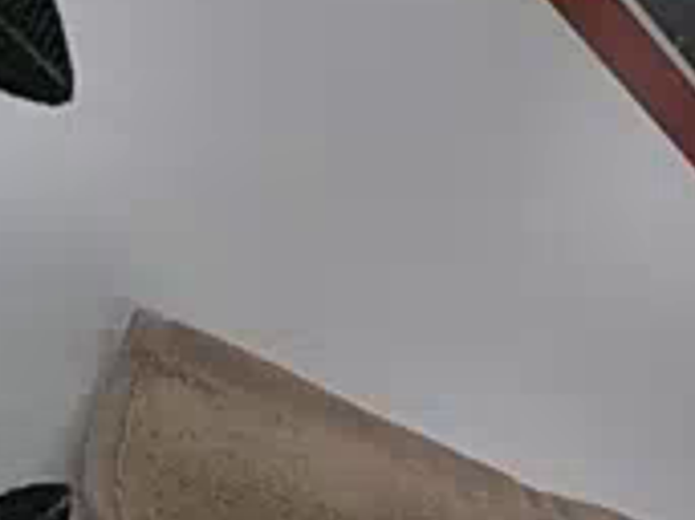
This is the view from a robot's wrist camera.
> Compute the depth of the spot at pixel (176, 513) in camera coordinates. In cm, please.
24.7 cm
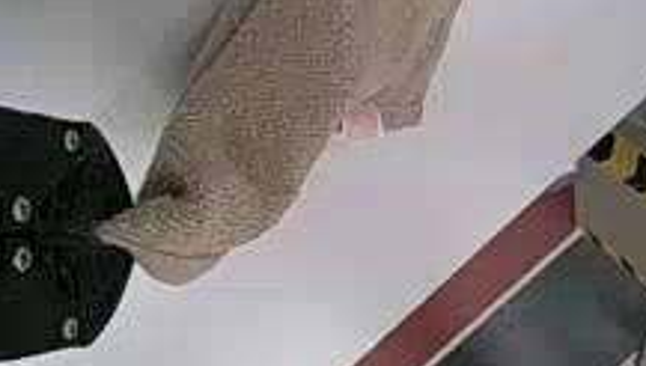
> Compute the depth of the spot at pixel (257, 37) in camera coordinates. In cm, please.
25.6 cm
